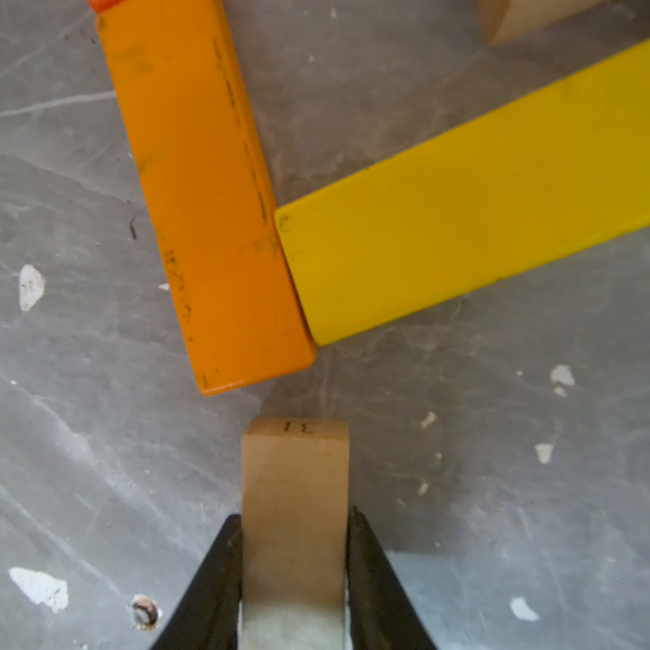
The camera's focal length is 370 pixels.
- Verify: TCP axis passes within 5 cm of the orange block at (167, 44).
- Nope
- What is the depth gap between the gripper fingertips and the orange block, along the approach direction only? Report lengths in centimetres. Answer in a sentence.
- Counting only the direction the gripper points, the orange block is ahead of the jaw tips by 3.7 cm.
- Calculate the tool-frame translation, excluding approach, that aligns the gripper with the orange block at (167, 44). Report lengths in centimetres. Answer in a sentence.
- In the tool frame, pointing the fingers straight at the orange block at (167, 44) calls for a shift of 2.8 cm to the left and 10.4 cm up.
